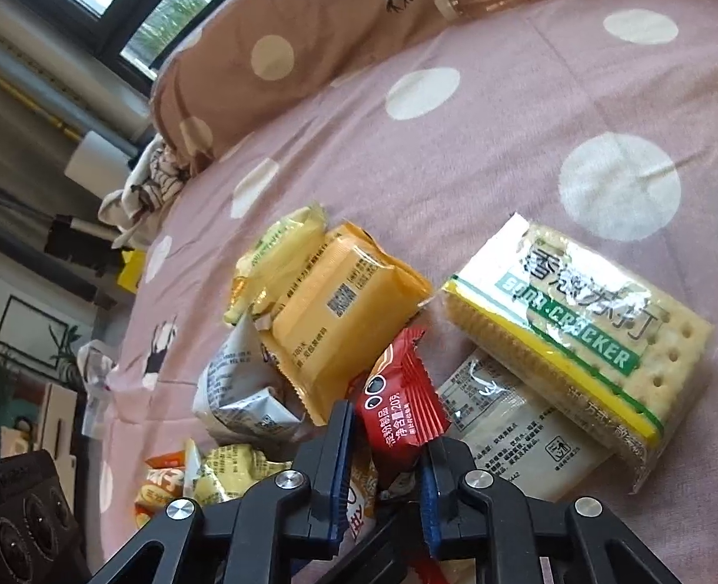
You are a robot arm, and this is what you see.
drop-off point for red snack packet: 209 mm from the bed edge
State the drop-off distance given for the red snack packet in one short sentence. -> The red snack packet's drop-off point is 209 mm from the bed edge.
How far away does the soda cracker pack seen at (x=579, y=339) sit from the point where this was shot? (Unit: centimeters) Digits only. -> 10.5
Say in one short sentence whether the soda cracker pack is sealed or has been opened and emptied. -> It looks sealed, with the crackers still inside.
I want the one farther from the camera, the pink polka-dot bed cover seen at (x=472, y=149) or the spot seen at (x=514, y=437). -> pink polka-dot bed cover
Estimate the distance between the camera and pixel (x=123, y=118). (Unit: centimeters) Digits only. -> 98.1
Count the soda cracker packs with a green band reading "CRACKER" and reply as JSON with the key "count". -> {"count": 1}
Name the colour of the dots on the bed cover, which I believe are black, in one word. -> White
